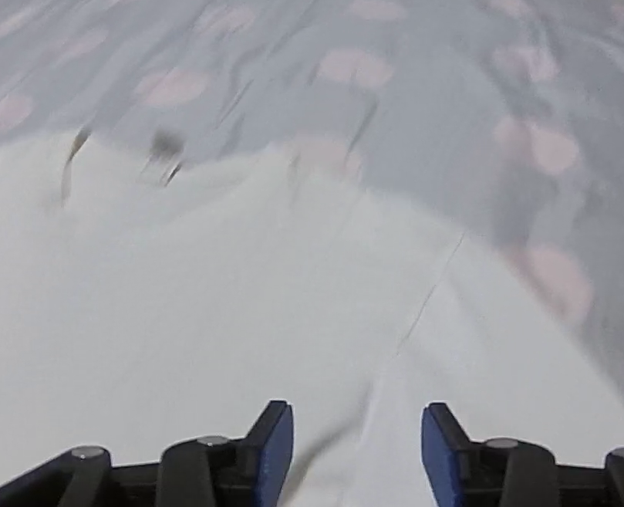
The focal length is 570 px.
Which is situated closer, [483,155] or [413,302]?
[413,302]

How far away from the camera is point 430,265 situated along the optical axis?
1.172ft

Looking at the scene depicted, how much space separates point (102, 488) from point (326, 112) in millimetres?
426

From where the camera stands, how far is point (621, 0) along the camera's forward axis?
0.684m

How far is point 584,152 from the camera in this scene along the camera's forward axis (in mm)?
435

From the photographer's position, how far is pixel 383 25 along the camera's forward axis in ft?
1.933

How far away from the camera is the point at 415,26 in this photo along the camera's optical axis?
0.588m

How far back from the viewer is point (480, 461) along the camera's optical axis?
9.6 centimetres

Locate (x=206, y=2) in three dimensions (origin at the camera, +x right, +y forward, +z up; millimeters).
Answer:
(-132, 647, 302)

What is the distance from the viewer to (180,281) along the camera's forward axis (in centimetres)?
35.4

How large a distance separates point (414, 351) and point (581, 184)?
0.679ft

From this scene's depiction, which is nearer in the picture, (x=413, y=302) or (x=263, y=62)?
(x=413, y=302)

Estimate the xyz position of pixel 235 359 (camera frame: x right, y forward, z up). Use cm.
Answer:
(-4.3, 31.5, -5.8)

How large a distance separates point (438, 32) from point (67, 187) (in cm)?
40.6

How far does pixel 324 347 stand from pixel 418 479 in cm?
9.1

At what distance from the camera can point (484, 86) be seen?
0.501m

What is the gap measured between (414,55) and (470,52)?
5.9 centimetres

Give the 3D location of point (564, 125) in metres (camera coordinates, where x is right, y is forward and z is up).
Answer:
(0.218, 0.462, 0.114)

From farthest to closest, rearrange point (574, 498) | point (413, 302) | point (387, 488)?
point (413, 302) > point (387, 488) > point (574, 498)

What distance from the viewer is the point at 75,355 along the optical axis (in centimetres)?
31.8

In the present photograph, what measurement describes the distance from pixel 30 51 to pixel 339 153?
0.425 meters

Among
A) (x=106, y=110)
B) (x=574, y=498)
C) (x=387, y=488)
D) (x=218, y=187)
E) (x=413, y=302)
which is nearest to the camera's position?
(x=574, y=498)

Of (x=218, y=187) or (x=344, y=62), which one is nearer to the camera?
(x=218, y=187)
